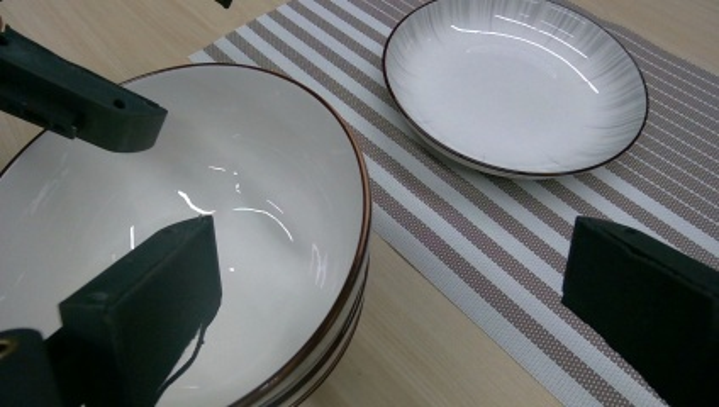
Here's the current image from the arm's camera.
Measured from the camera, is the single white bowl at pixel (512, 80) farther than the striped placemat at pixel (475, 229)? yes
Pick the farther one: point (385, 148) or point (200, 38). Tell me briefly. Point (200, 38), by depth.
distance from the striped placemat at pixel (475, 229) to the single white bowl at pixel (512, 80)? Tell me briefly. approx 5.3 inches
